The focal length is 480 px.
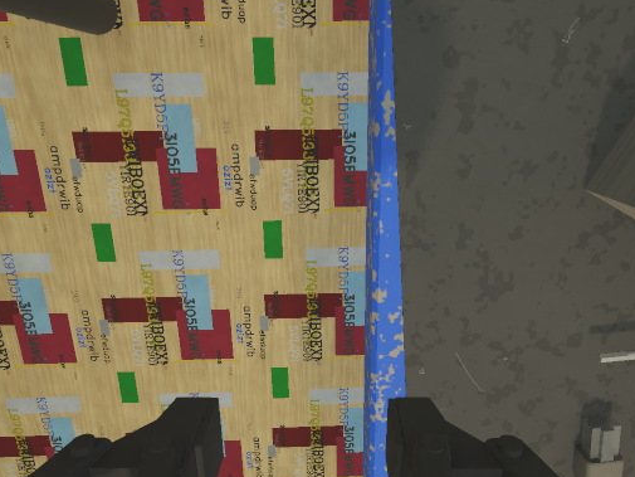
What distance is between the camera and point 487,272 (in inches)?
6.82

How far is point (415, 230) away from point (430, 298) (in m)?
0.027

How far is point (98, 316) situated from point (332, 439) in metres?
0.673

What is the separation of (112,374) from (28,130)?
23.57 inches

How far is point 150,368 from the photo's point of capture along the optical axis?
119.9cm

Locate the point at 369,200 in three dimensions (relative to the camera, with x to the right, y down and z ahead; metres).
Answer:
(0.020, -0.015, 0.184)

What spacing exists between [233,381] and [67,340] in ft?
1.347

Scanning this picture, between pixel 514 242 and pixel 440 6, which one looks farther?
pixel 514 242

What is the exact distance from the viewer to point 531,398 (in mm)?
189

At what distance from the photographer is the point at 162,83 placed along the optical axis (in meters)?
1.003

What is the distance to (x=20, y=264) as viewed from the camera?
3.667 feet

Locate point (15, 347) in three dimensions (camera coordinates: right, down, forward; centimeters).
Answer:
(-72.9, 26.6, 118.0)

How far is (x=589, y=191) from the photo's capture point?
16.3 centimetres

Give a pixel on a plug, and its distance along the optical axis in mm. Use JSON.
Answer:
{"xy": [599, 458], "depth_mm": 186}

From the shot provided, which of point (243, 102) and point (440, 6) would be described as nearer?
point (440, 6)

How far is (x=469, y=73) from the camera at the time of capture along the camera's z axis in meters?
0.153

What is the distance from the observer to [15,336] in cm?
117.1

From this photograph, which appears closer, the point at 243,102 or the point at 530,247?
the point at 530,247
